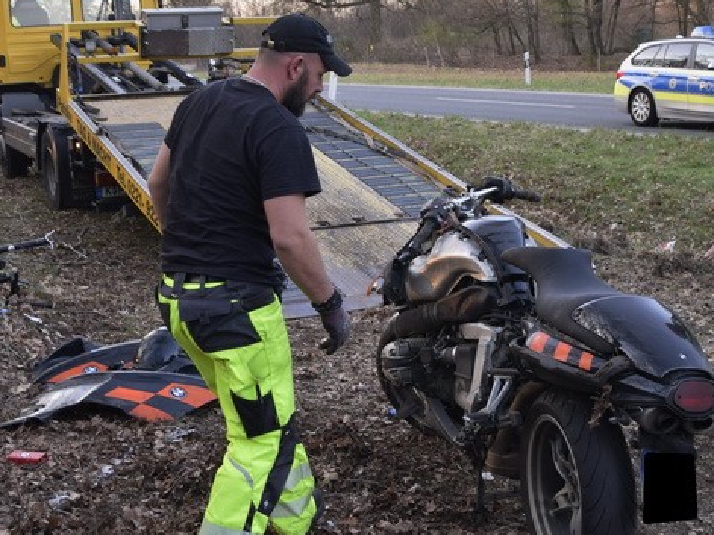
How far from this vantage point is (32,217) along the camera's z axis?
12.0m

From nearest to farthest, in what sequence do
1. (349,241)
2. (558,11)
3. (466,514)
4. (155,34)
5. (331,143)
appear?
1. (466,514)
2. (349,241)
3. (331,143)
4. (155,34)
5. (558,11)

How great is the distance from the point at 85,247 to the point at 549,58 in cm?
3410

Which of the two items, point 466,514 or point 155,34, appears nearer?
point 466,514

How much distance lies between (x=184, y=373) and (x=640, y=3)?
41838 mm

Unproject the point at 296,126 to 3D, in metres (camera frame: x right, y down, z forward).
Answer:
(-0.20, -0.48, 3.88)

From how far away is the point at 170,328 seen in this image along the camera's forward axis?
13.5 ft

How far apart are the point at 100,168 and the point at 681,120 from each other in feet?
30.4

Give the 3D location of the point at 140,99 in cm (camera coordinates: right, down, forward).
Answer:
(-200, -156, 1070)

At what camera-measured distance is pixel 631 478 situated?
143 inches

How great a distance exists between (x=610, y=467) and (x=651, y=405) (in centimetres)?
30

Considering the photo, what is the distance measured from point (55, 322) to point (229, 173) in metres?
4.32

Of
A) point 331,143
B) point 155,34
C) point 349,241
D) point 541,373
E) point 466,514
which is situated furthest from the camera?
point 155,34

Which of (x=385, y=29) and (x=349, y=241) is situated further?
(x=385, y=29)

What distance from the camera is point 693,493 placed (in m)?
3.51

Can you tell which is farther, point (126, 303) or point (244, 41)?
point (244, 41)

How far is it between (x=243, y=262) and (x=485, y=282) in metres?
0.92

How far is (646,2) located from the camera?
145 feet

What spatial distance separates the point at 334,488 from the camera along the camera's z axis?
4.86 m

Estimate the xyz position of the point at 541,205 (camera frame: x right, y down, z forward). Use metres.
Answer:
(2.04, -0.68, 12.34)

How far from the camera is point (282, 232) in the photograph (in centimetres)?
383

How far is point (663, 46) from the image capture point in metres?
17.4

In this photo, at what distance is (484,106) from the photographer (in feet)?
72.0
